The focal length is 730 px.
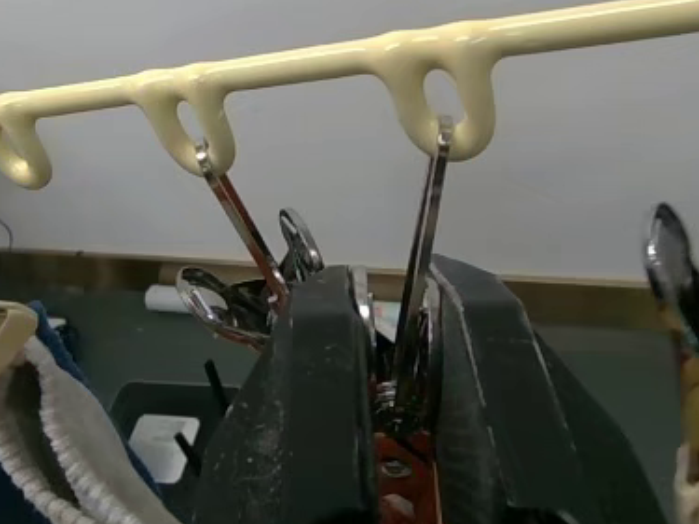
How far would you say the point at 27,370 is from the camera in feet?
0.650

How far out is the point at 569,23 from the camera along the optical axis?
0.098m

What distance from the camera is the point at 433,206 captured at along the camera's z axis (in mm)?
105

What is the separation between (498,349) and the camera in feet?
0.252

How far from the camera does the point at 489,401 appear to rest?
0.230 feet

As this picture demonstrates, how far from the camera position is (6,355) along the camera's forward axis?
18.9 cm

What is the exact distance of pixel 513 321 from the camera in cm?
8.2

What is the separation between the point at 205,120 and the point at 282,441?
6.2 cm

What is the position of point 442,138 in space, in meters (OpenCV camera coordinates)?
(0.014, -0.018, 0.108)

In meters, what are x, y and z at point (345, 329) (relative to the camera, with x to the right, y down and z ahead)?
(0.000, 0.007, 0.077)

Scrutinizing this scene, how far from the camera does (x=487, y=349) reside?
0.252ft

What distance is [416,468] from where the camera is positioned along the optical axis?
0.104 meters

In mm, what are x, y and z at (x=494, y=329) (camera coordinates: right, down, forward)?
(16, 7, 80)
